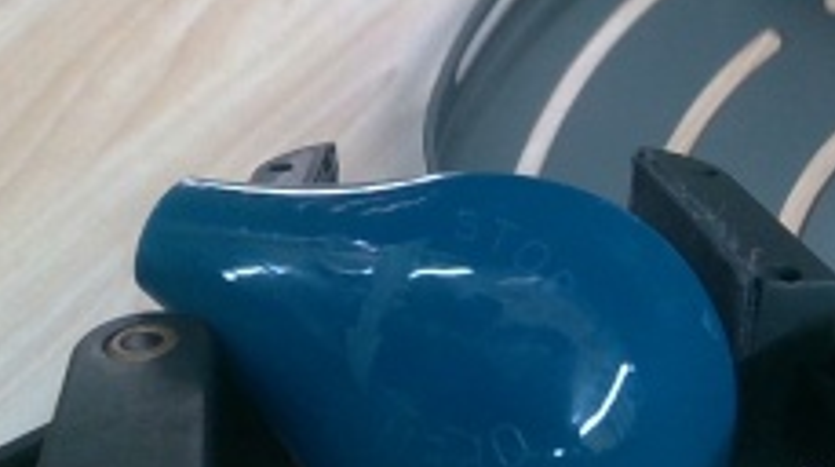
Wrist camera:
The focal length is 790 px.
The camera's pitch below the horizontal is 72 degrees.
